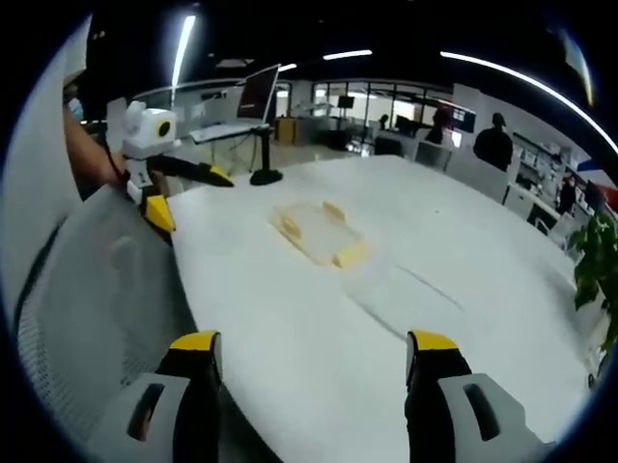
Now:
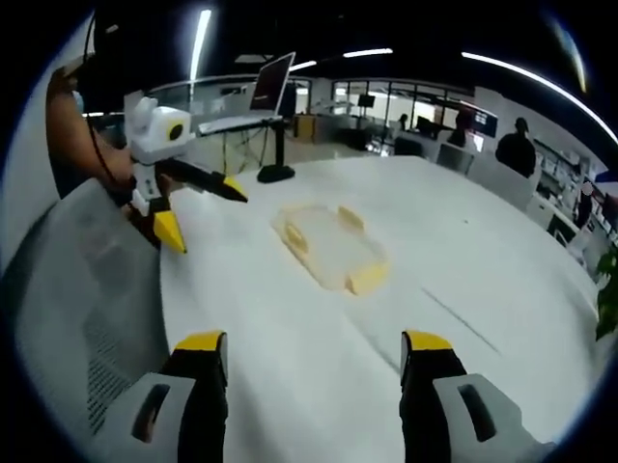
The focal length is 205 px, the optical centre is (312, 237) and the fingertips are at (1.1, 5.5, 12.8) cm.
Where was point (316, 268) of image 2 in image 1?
[308, 249]
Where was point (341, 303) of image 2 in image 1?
[332, 277]
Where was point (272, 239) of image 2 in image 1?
[269, 231]
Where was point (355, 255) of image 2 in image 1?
[340, 240]
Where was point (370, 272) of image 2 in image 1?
[353, 253]
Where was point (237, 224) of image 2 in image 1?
[235, 220]
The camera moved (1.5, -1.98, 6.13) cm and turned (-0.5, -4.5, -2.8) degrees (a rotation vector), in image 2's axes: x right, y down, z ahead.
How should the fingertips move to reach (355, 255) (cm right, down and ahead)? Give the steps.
Same point in image 1: (340, 240)
Lens distortion: small
With the camera's turn undone = (340, 240) rotated by (0.5, 4.5, 2.8) degrees = (356, 240)
Parallax in y = 240 - 255 = -15 px
Pixels from centre = 240 - 237 = 3 px
Depth = (focal length * move down - pixels from centre * move ahead) / parallax = (205 * (-1.98) - 3 * 6.13) / (-15) = (-405.9 - 18.39) / (-15) = -424.29 / (-15) = 28.3 cm
Right of the camera ≈ 6.1 cm
Down from the camera ≈ 2.5 cm
Offset = (right, down, depth) - fingertips = (6.1, 2.5, 28.3) - (1.1, 5.5, 12.8) = (5.0, -3.0, 15.5) cm
Would closing now pinch that exact spot? no
